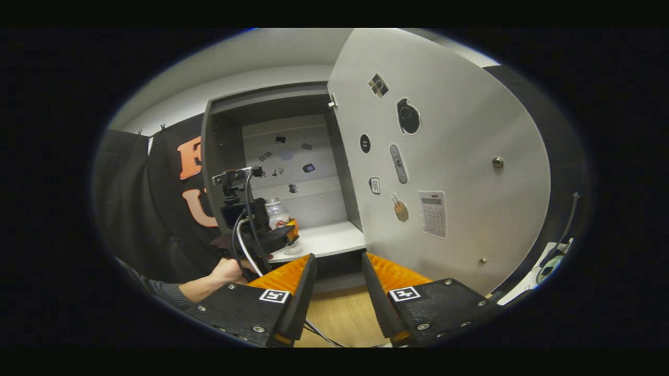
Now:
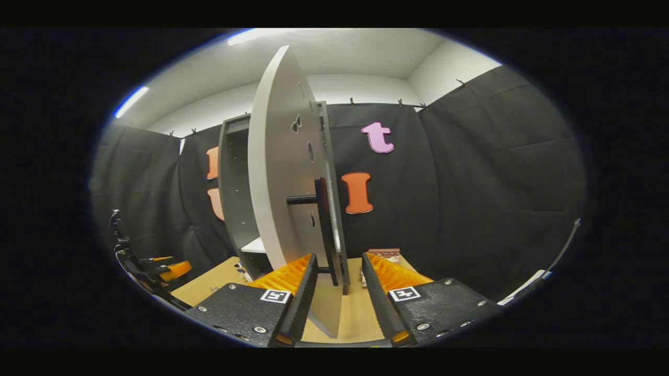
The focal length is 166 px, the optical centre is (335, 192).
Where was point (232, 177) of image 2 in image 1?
[220, 168]
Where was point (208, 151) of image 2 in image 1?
[179, 147]
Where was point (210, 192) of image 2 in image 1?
[185, 194]
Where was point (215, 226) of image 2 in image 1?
[197, 233]
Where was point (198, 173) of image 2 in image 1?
[170, 174]
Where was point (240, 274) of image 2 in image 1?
hidden
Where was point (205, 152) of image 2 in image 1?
[176, 148]
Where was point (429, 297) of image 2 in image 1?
on the gripper
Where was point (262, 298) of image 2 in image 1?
on the gripper
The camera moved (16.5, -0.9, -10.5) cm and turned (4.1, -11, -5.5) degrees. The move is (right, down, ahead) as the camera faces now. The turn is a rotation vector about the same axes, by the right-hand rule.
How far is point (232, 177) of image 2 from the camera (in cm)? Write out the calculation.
Match in image 1: (220, 168)
Lens distortion: too large to triangulate
Depth ≈ 59.0 cm
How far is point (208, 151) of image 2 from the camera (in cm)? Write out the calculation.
Match in image 1: (179, 147)
Lens distortion: too large to triangulate
Depth ≈ 101.7 cm
